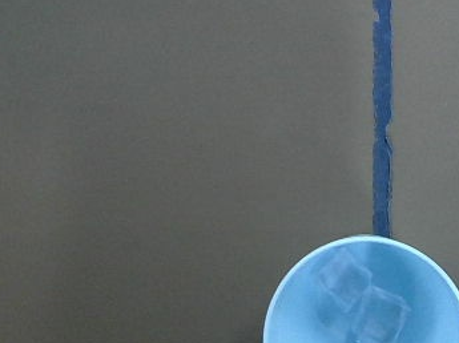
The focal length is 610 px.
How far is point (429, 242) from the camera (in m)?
0.31
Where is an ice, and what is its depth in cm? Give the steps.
Pixel: (343, 277)
Edge pixels: (330, 295), (359, 264)
Size in pixels = sqrt((359 - 330)^2 + (295 - 264)^2) = 42 px
Physical size: about 2.1 cm
Depth = focal length * physical size / size in pixels = 610 * 2.1 / 42 = 30.5 cm
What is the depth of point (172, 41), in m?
0.33
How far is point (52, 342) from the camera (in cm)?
31.6
